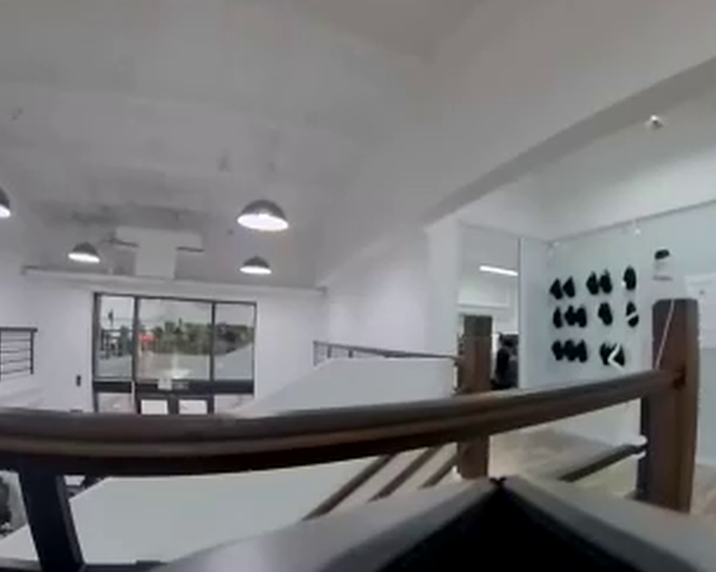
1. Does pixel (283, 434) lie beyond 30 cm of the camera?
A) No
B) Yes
B
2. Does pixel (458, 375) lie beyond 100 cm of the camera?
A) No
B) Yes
B
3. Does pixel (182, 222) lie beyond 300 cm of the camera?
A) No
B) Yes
B
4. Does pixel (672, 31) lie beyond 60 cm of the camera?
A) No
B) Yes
B
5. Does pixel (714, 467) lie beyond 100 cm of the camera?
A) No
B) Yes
B
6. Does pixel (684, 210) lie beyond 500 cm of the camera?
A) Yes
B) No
B
